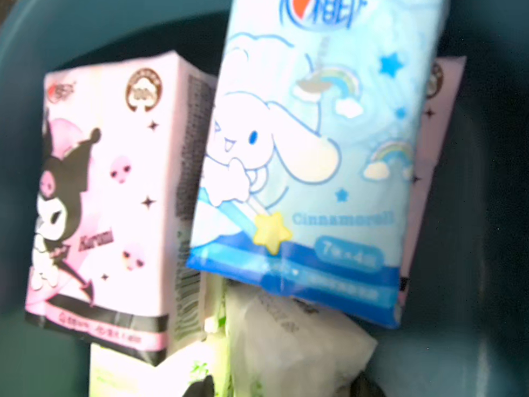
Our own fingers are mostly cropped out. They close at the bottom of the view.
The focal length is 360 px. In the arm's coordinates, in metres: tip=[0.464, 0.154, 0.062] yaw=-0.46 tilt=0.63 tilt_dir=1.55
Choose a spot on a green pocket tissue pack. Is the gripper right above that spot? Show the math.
Green pocket tissue pack: at (285, 376)
Spot straight below the gripper: (279, 394)
Error right in the picture ≈ 0.008 m
Error up in the picture ≈ 0.013 m
Picture right, in the arm's axes = (cos(yaw), sin(yaw)) = (cos(-0.46), sin(-0.46)) = (0.896, -0.444)
Picture up, in the arm's axes = (-sin(yaw), cos(yaw)) = (0.444, 0.896)
Move = error right × picture right + error up × picture up = 0.008 × (0.896, -0.444) + 0.013 × (0.444, 0.896) = (0.013, 0.008) m
Target = tip + move = (0.464, 0.154) + (0.013, 0.008) = (0.477, 0.162) m
Length of the move = √(0.013² + 0.008²) = 0.015 m
Lined up (within 0.02 m)? 0.015 < 0.02, so yes
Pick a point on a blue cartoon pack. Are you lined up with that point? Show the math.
Blue cartoon pack: at (319, 135)
Spot straight below the gripper: (279, 394)
Error right in the picture ≈ 0.014 m
Error up in the picture ≈ 0.059 m
Picture right, in the arm's axes = (cos(yaw), sin(yaw)) = (cos(-0.46), sin(-0.46)) = (0.896, -0.444)
Picture up, in the arm's axes = (-sin(yaw), cos(yaw)) = (0.444, 0.896)
Move = error right × picture right + error up × picture up = 0.014 × (0.896, -0.444) + 0.059 × (0.444, 0.896) = (0.039, 0.047) m
Target = tip + move = (0.464, 0.154) + (0.039, 0.047) = (0.503, 0.201) m
Length of the move = √(0.039² + 0.047²) = 0.061 m
Lined up (within 0.02 m)? 0.061 ≥ 0.02, so no
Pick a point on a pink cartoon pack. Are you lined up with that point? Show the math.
Pink cartoon pack: at (106, 201)
Spot straight below the gripper: (279, 394)
Error right in the picture ≈ -0.044 m
Error up in the picture ≈ 0.046 m
Picture right, in the arm's axes = (cos(yaw), sin(yaw)) = (cos(-0.46), sin(-0.46)) = (0.896, -0.444)
Picture up, in the arm's axes = (-sin(yaw), cos(yaw)) = (0.444, 0.896)
Move = error right × picture right + error up × picture up = -0.044 × (0.896, -0.444) + 0.046 × (0.444, 0.896) = (-0.019, 0.061) m
Target = tip + move = (0.464, 0.154) + (-0.019, 0.061) = (0.445, 0.215) m
Length of the move = √((-0.019)² + 0.061²) = 0.064 m
Lined up (within 0.02 m)? 0.064 ≥ 0.02, so no
